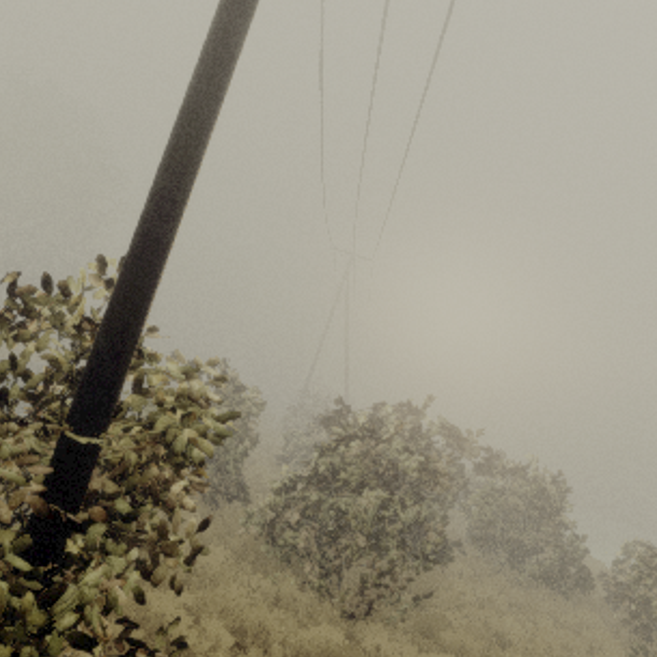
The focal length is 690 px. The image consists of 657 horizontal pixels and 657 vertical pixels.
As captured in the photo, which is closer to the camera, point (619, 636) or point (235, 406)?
point (235, 406)

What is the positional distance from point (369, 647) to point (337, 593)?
5.73ft

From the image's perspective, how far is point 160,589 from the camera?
900cm

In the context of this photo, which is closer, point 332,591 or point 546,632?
point 332,591

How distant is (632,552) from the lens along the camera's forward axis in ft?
61.2

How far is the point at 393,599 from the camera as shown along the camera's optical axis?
1202 centimetres

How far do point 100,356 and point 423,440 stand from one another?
11.9 m

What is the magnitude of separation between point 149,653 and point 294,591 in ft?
14.5

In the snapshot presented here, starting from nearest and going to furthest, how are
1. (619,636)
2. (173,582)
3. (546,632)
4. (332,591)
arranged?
(173,582)
(332,591)
(546,632)
(619,636)

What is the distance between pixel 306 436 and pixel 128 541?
17.6 metres

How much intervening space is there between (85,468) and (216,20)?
301 centimetres

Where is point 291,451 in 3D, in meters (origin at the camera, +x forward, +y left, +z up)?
(22.36, 1.35, -3.84)

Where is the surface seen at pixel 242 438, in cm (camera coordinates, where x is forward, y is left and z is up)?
(1478, 194, -230)

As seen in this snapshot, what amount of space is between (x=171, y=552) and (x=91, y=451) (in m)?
1.08

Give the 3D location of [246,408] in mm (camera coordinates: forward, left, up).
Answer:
(15520, 1946, -1750)

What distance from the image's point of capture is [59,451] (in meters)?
4.13

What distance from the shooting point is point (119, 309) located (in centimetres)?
418

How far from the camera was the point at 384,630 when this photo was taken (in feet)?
34.7

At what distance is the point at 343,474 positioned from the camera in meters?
11.2

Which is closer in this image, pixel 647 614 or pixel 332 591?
pixel 332 591

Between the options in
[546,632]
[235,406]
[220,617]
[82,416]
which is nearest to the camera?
[82,416]

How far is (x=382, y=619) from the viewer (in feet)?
37.7
